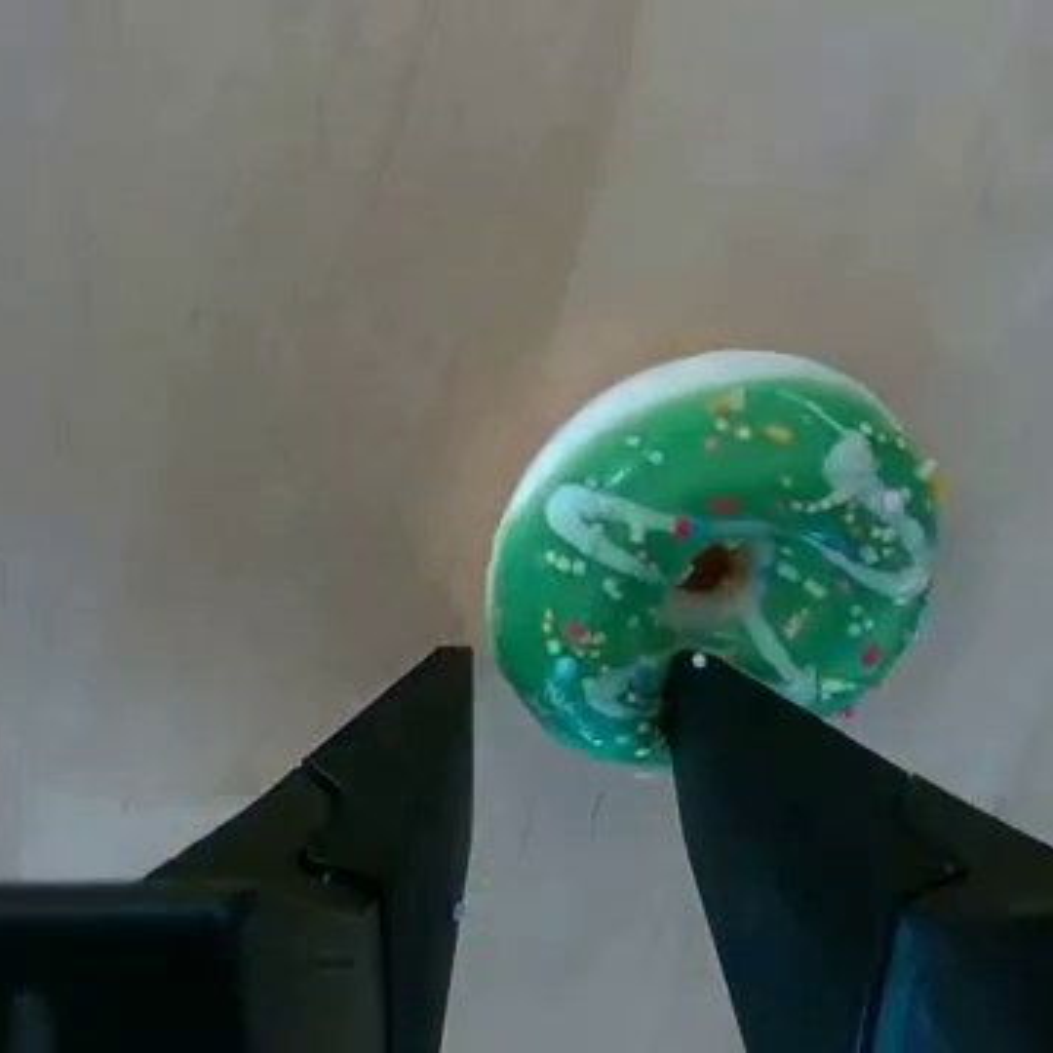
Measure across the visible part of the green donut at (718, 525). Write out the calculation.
Actual size ≈ 5.1 cm
Edges: (489, 613), (934, 486)
Size in the image = √((934 − 489)² + (613 − 486)²) = 463 px
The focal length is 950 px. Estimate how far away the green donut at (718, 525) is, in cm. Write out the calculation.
Distance = focal length × actual size / size in the image = 950 × 5.1 / 463 = 10.5 cm
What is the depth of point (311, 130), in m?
0.092
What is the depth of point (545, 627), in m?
0.102
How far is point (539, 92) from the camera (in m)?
0.095
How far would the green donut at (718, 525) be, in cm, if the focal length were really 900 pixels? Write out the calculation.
Distance = focal length × actual size / size in the image = 900 × 5.1 / 463 = 9.9 cm
